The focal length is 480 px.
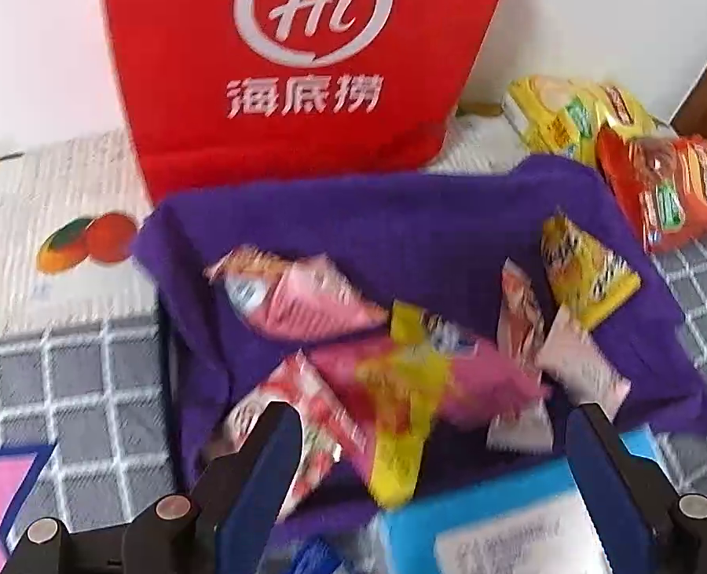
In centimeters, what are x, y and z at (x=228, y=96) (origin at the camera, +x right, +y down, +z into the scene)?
(-7.8, -11.2, 26.7)

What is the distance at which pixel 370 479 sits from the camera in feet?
0.730

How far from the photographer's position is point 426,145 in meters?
0.347

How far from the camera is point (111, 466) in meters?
0.233

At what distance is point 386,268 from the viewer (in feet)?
1.049

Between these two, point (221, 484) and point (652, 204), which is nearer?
point (221, 484)

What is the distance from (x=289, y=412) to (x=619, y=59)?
22.14 inches

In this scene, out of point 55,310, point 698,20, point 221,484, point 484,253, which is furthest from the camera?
point 698,20

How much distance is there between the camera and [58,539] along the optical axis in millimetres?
64

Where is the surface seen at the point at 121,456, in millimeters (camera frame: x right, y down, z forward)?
(-133, 93, 236)

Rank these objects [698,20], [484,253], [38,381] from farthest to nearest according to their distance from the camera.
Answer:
1. [698,20]
2. [484,253]
3. [38,381]

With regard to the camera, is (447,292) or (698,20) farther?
(698,20)

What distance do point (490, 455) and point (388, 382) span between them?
0.087 metres

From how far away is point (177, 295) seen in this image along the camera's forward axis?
0.859 ft

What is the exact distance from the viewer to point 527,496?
0.195 metres

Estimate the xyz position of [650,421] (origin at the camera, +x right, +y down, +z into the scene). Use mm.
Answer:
(179, 84, 247)

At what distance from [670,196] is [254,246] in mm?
341

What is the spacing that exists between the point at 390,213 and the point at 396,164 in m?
0.049

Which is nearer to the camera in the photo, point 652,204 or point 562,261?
point 562,261

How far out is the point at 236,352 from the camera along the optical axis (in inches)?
10.88

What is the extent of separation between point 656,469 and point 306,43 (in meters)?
0.257

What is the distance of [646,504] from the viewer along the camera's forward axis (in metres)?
0.067

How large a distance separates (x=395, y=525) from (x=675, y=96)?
0.672m
